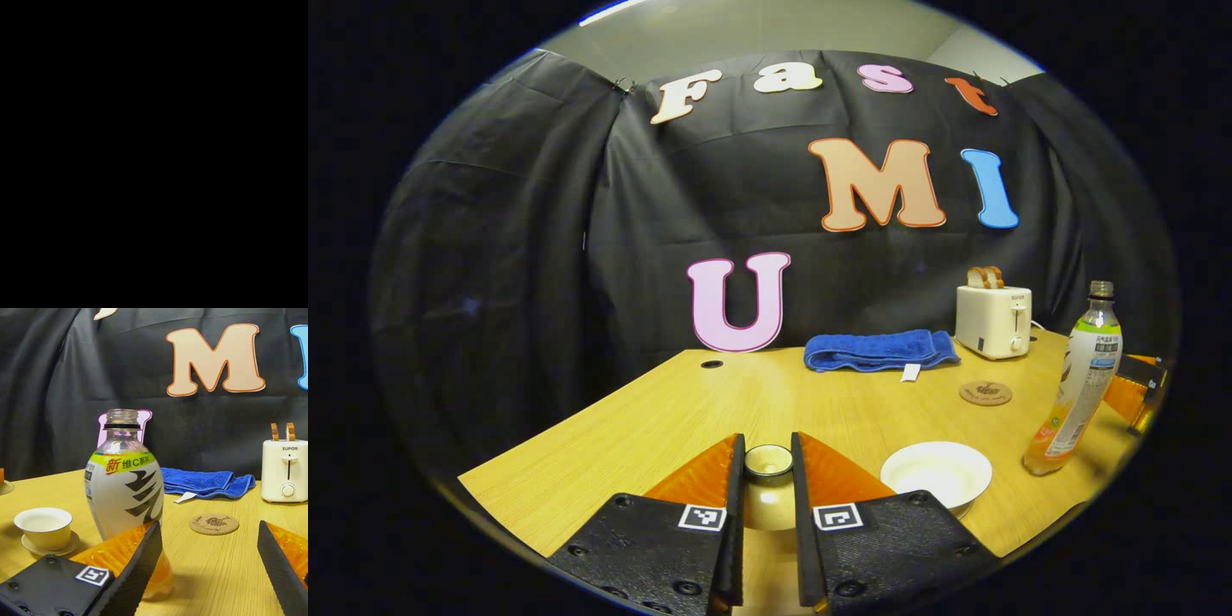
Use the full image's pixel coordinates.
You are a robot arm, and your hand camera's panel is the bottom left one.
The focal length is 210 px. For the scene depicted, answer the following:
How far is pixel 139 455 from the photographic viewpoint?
151 millimetres

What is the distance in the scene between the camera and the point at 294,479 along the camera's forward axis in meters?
0.387

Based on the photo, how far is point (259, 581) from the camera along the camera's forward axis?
0.635ft

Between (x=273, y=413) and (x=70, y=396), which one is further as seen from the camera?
(x=70, y=396)

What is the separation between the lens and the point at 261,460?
2.130 feet

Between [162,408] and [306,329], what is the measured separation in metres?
0.687

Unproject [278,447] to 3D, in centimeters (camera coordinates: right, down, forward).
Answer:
(27.9, -3.3, 39.9)

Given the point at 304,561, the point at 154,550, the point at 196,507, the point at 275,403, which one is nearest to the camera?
the point at 304,561

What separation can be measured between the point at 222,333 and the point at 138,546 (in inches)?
33.53

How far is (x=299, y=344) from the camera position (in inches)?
18.79

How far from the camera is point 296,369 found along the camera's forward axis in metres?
0.510

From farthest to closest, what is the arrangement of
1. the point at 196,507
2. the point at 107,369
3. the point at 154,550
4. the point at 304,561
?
the point at 107,369 > the point at 196,507 > the point at 154,550 > the point at 304,561

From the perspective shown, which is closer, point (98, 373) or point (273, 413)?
point (273, 413)

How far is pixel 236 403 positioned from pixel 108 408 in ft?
1.946

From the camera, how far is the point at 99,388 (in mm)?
961

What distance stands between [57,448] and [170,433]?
70.7cm

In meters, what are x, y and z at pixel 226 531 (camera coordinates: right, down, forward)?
(0.125, 0.151, 0.349)

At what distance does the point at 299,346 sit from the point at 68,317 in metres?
1.358

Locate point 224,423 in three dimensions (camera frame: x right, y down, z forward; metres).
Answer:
(0.251, -0.159, 0.693)

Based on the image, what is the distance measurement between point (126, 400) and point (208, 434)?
16.44 inches

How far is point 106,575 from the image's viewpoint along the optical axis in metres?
0.083

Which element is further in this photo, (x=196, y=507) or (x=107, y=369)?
(x=107, y=369)

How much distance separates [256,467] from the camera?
66.4 centimetres
